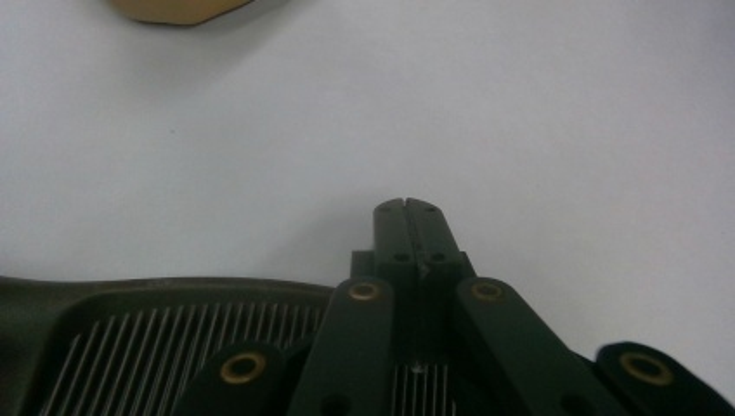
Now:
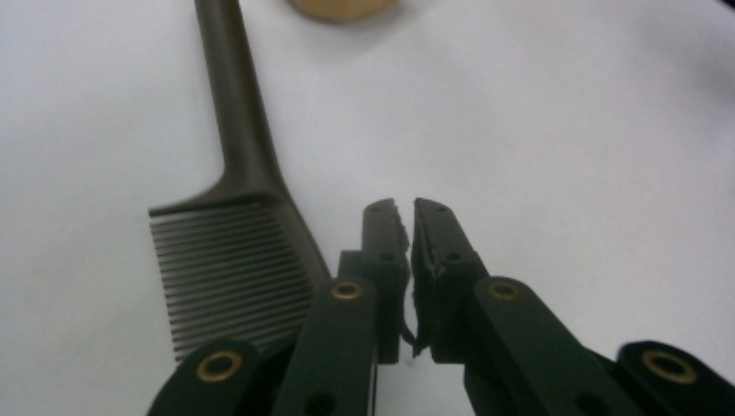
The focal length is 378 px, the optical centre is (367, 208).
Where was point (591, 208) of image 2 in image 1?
[595, 279]
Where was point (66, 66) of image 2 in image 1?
out of view
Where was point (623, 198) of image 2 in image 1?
[644, 249]
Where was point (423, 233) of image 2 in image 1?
on the gripper
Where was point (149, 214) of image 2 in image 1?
out of view
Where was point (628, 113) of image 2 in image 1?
[649, 102]
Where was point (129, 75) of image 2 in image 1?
out of view
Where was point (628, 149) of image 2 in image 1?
[650, 163]
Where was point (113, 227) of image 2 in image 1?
out of view
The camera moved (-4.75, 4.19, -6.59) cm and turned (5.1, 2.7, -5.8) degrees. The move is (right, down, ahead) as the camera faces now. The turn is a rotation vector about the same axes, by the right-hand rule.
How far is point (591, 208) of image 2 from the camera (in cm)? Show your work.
In image 1: (595, 279)
Lens distortion: small
Corrected for the turn = (595, 279) rotated by (-5.1, -2.7, 5.8) degrees = (566, 334)
Disparity in y = 334 − 208 = 126 px
Pixels from centre = 334 − 208 = 126 px
Depth = (focal length × move down − pixels from centre × move ahead) / disparity = (378 × 4.19 − 126 × (-6.59)) / 126 = (1583.82 − (-830.34)) / 126 = 2414.16 / 126 = 19.2 cm
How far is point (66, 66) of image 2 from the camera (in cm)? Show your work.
In image 1: out of view, so can't triangulate
Estimated depth ≈ 14.4 cm
